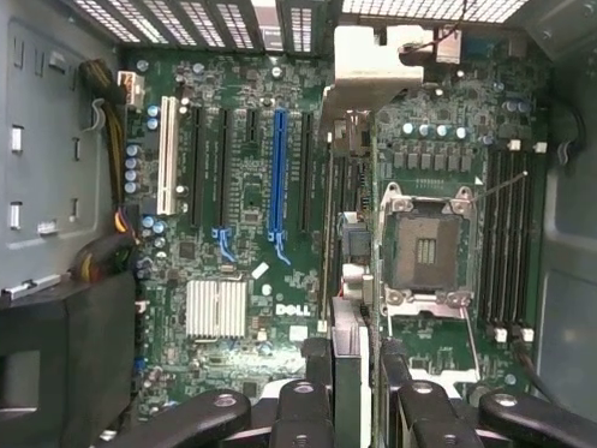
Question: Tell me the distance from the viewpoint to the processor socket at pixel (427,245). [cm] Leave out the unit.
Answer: 35.8

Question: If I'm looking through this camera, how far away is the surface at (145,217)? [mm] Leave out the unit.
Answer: 357

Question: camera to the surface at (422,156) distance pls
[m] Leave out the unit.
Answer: 0.350

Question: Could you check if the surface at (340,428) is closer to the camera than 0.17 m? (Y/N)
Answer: Y

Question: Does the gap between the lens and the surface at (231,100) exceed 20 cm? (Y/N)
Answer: Y

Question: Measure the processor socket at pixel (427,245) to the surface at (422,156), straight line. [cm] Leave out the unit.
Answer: 6.8

